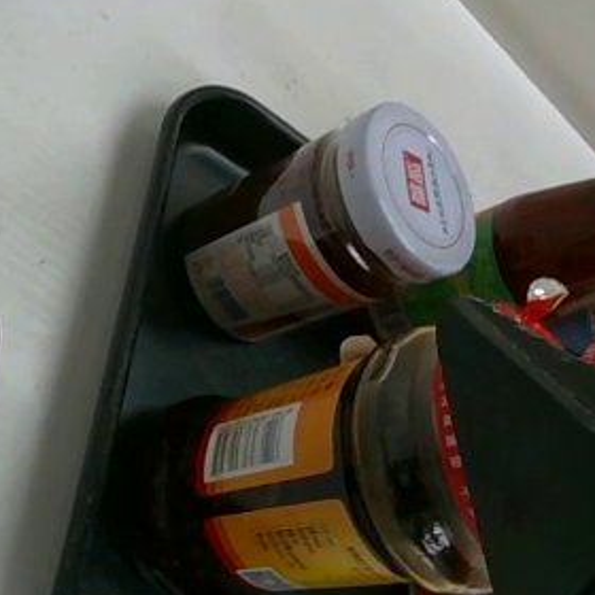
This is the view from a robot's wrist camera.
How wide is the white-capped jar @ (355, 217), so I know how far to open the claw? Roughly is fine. around 6 cm
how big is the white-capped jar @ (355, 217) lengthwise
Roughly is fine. around 10 cm
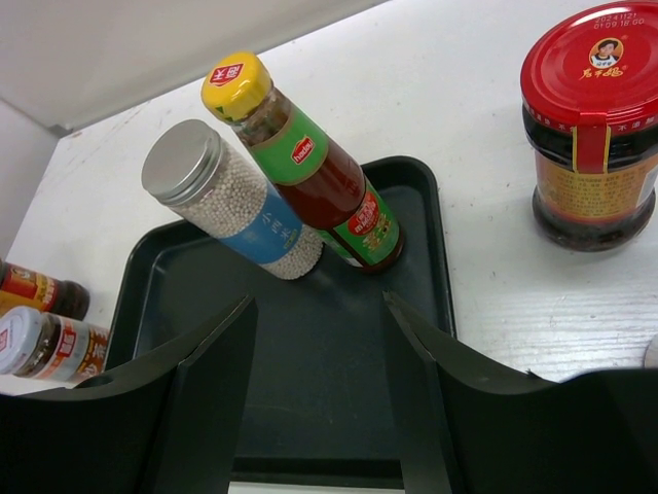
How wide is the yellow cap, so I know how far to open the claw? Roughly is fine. around 3 cm
